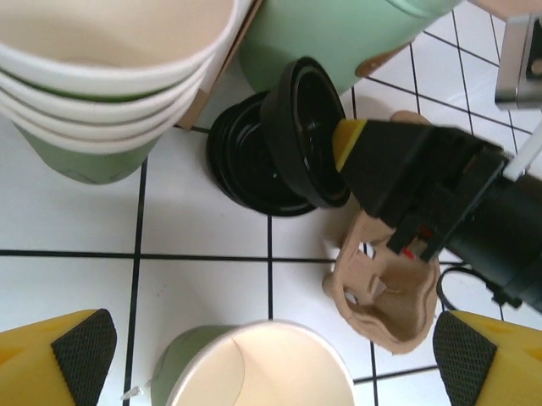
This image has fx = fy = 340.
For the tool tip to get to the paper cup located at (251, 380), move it 1.5 cm to the left, 14.6 cm down and 8.8 cm forward.
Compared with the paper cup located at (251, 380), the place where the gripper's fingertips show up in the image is higher.
